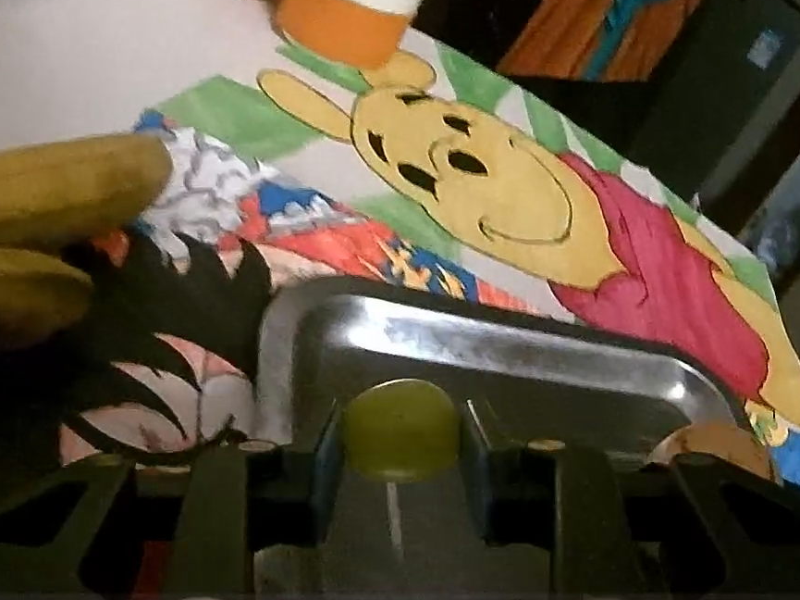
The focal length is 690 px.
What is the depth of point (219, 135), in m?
0.291
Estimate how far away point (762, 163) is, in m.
2.132
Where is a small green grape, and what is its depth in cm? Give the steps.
Position in the image: (402, 429)
Edges: (396, 380), (407, 482)
Size in the image = sqrt((407 - 396)^2 + (482 - 380)^2) = 103 px
Real size ≈ 2.2 cm
Distance from the camera = focal length * real size / size in the image = 690 * 2.2 / 103 = 14.7 cm
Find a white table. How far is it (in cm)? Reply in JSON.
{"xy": [72, 17], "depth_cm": 31.2}
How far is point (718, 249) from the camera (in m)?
0.464
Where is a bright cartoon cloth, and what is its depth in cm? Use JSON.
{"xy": [488, 183], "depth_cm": 37.5}
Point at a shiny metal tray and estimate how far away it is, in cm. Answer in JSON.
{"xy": [488, 350], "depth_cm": 25.1}
